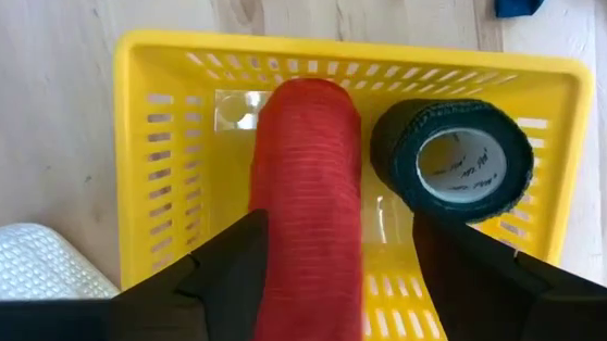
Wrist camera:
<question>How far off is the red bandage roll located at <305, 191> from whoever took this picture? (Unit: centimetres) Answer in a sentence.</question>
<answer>It's roughly 11.4 cm from the lens.</answer>
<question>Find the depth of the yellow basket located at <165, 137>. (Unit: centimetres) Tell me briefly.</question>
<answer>14.0 cm, roughly.</answer>
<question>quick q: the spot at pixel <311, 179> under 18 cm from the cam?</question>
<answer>yes</answer>
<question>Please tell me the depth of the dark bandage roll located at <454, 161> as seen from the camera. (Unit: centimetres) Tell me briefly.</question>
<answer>Approximately 13.9 cm.</answer>
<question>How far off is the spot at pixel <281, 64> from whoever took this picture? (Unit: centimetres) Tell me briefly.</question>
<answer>Looks like 12.8 cm.</answer>
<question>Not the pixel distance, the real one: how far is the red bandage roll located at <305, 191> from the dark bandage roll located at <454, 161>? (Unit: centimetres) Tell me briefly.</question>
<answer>Best guess: 6.5 cm.</answer>
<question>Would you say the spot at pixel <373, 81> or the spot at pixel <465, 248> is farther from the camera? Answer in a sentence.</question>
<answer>It would be the spot at pixel <373, 81>.</answer>
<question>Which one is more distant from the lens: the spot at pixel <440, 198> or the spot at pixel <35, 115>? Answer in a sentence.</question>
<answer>It's the spot at pixel <35, 115>.</answer>
